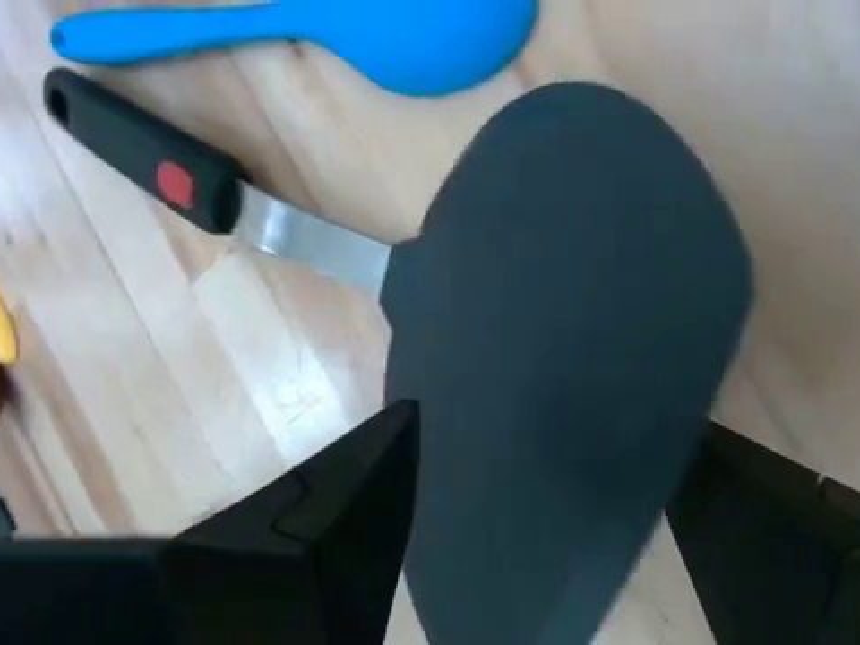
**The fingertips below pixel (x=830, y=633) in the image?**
No.

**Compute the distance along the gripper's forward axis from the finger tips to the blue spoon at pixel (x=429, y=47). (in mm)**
71 mm or so.

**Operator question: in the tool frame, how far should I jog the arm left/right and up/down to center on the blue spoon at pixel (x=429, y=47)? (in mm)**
You'd move 25 mm to the left and 70 mm up.

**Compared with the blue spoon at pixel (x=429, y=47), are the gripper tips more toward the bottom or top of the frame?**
The gripper tips are closer to the bottom edge than the blue spoon at pixel (x=429, y=47).

